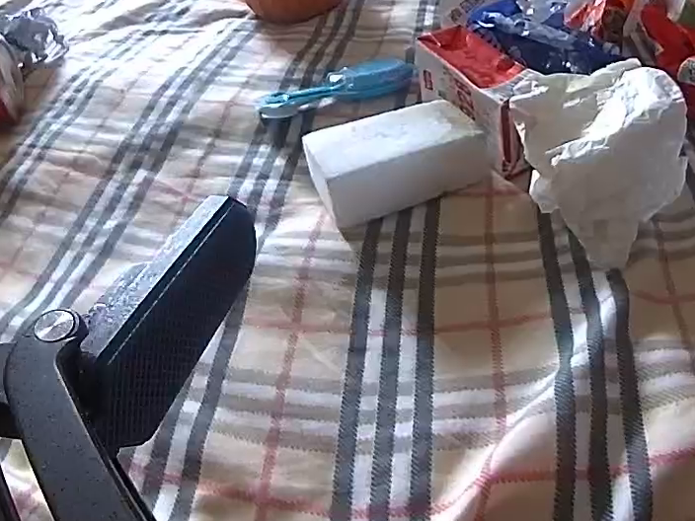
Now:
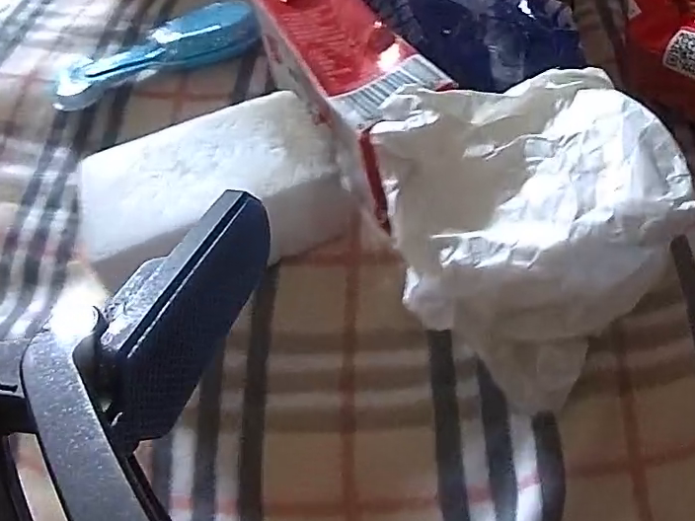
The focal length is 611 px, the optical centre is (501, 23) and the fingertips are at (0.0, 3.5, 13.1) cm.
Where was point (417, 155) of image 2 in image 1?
[535, 113]
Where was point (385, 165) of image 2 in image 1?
[516, 120]
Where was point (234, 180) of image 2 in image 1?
[420, 139]
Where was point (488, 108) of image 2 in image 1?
[576, 82]
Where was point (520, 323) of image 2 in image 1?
[598, 208]
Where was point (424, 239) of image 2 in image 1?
[542, 155]
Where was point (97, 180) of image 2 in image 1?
[320, 142]
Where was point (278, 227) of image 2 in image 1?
[446, 169]
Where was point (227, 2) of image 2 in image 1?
[380, 60]
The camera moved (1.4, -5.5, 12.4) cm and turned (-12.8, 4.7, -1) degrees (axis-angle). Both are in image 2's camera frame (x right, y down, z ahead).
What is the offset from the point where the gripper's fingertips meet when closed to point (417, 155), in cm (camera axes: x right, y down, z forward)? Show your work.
Match in image 1: (535, 113)
Lens distortion: small
Corrected for the turn = (535, 113) rotated by (12.8, -4.7, 1) degrees = (484, -24)
Shift in y = -24 − 155 = -179 px
Pixels from centre = -24 − 23 = -47 px
Depth = (focal length × move down − pixels from centre × move ahead) ÷ shift = (611 × (-5.5) − (-47) × 12.4) ÷ (-179) = (-3360.5 − (-582.8)) ÷ (-179) = -2777.7 ÷ (-179) = 15.5 cm
Right of the camera = (x − centre x) × depth ÷ focal length = (417 − 501) × 15.5 ÷ 611 = -2.1 cm
Down from the camera = (y − centre y) × depth ÷ focal length = (155 − 23) × 15.5 ÷ 611 = 3.3 cm
From the fingertips = (right, down, depth) − fingertips = (-2.1, 3.3, 15.5) − (0.0, 3.5, 13.1) = (-2.1, -0.2, 2.4) cm
Would closing now pinch that exact spot? no
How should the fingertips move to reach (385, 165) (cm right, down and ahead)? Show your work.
Match in image 1: (516, 120)
Lens distortion: small
Corrected for the turn = (516, 120) rotated by (12.8, -4.7, 1) degrees = (465, -18)
Shift in y = -18 − 165 = -183 px
Pixels from centre = -18 − 23 = -41 px
Depth = (focal length × move down − pixels from centre × move ahead) ÷ shift = (611 × (-5.5) − (-41) × 12.4) ÷ (-183) = (-3360.5 − (-508.4)) ÷ (-183) = -2852.1 ÷ (-183) = 15.6 cm
Right of the camera ≈ -3.1 cm
Down from the camera ≈ 3.7 cm
From the fingertips = (right, down, depth) − fingertips = (-3.1, 3.7, 15.6) − (0.0, 3.5, 13.1) = (-3.1, 0.2, 2.5) cm
Would closing now pinch that exact spot? no
